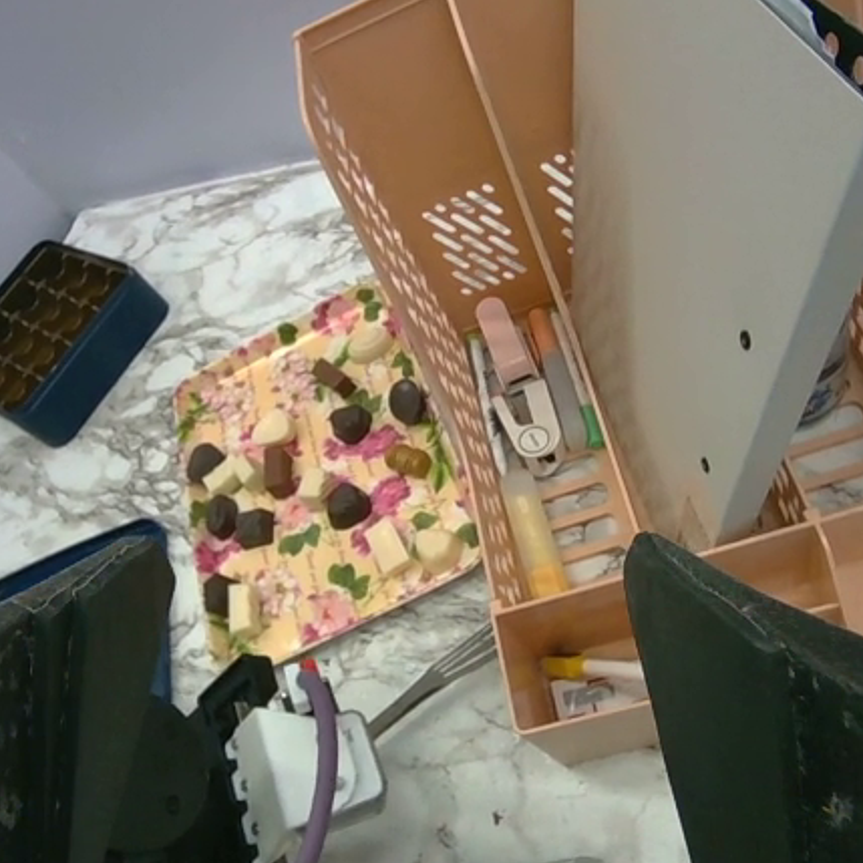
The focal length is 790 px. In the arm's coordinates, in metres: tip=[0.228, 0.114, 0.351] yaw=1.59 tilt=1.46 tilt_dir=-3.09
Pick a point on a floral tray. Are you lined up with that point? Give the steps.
Floral tray: at (318, 582)
Going straight down, the gripper lands at: (654, 820)
Gap right in the image ≈ -0.205 m
Gap up in the image ≈ 0.169 m
Image right, in the arm's axes = (cos(yaw), sin(yaw)) = (cos(1.59), sin(1.59)) = (-0.019, 1.000)
Image up, in the arm's axes = (-sin(yaw), cos(yaw)) = (-1.000, -0.019)
Move = gap right × image right + gap up × image up = -0.205 × (-0.019, 1.000) + 0.169 × (-1.000, -0.019) = (-0.165, -0.208) m
New position = tip + move = (0.228, 0.114) + (-0.165, -0.208) = (0.063, -0.094) m
Distance to move = √((-0.165)² + (-0.208)²) = 0.265 m
Lined up (within 0.02 m)? 0.265 ≥ 0.02, so no
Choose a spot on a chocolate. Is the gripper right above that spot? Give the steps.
Chocolate: at (349, 505)
Going straight down, the gripper lands at: (654, 820)
Gap right in the image ≈ -0.174 m
Gap up in the image ≈ 0.215 m
Image right, in the arm's axes = (cos(yaw), sin(yaw)) = (cos(1.59), sin(1.59)) = (-0.019, 1.000)
Image up, in the arm's axes = (-sin(yaw), cos(yaw)) = (-1.000, -0.019)
Move = gap right × image right + gap up × image up = -0.174 × (-0.019, 1.000) + 0.215 × (-1.000, -0.019) = (-0.212, -0.178) m
New position = tip + move = (0.228, 0.114) + (-0.212, -0.178) = (0.016, -0.064) m
Distance to move = √((-0.212)² + (-0.178)²) = 0.277 m
Lined up (within 0.02 m)? 0.277 ≥ 0.02, so no
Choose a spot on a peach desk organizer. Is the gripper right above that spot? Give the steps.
Peach desk organizer: at (433, 83)
Going straight down, the gripper lands at: (654, 820)
Gap right in the image ≈ -0.028 m
Gap up in the image ≈ 0.341 m
Image right, in the arm's axes = (cos(yaw), sin(yaw)) = (cos(1.59), sin(1.59)) = (-0.019, 1.000)
Image up, in the arm's axes = (-sin(yaw), cos(yaw)) = (-1.000, -0.019)
Move = gap right × image right + gap up × image up = -0.028 × (-0.019, 1.000) + 0.341 × (-1.000, -0.019) = (-0.340, -0.034) m
New position = tip + move = (0.228, 0.114) + (-0.340, -0.034) = (-0.112, 0.080) m
Distance to move = √((-0.340)² + (-0.034)²) = 0.342 m
Lined up (within 0.02 m)? 0.342 ≥ 0.02, so no
